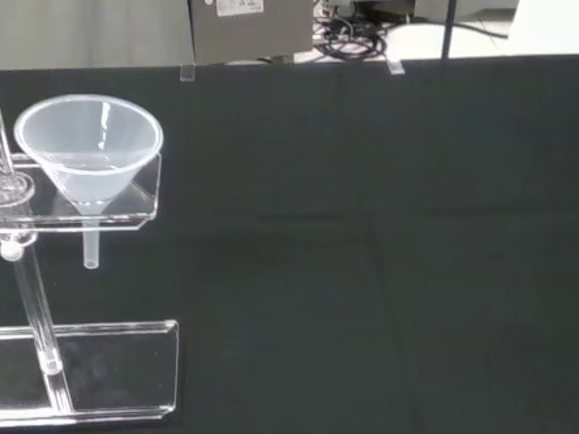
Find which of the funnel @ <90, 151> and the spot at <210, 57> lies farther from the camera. the spot at <210, 57>
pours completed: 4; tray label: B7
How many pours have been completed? 4 pours
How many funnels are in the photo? There is one funnel.
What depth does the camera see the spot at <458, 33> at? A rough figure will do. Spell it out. two thousand three hundred nineteen millimetres
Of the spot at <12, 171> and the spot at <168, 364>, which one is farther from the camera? the spot at <168, 364>
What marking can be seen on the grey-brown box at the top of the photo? It has a white label with dark printing on it.
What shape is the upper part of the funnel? A cone with a round, open top.
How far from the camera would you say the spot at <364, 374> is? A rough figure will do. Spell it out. six hundred thirty-eight millimetres
